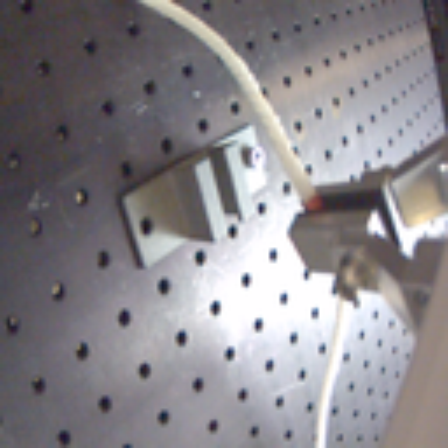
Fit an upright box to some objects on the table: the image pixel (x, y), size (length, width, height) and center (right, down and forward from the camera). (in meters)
- silver metal bracket: [194, 197]; [0.088, 0.031, 0.028]; [-0.005, -0.013, 0.188] m

